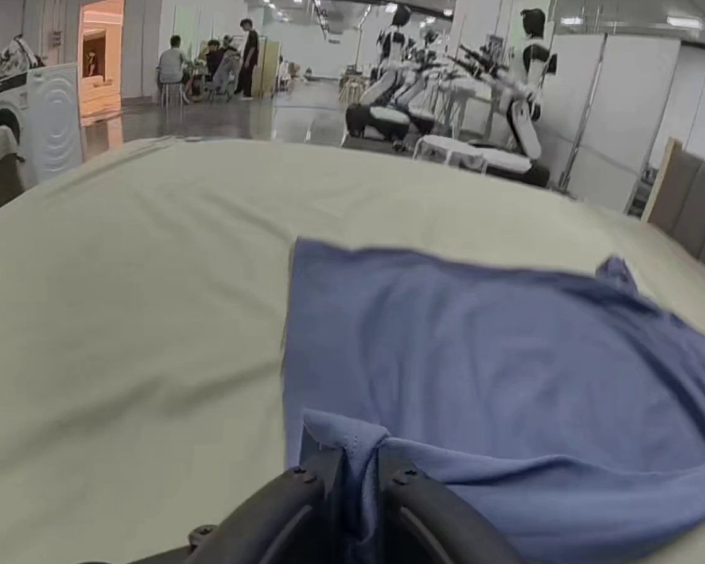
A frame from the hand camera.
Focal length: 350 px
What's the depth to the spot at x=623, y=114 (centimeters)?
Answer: 226.5 centimeters
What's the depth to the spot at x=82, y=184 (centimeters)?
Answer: 58.8 centimeters
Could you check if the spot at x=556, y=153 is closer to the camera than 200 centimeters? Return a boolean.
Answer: False
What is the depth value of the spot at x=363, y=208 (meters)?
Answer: 0.595 meters
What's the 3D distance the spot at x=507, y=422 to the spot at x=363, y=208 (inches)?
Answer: 17.0 inches
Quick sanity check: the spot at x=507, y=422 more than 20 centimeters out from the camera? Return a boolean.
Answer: True
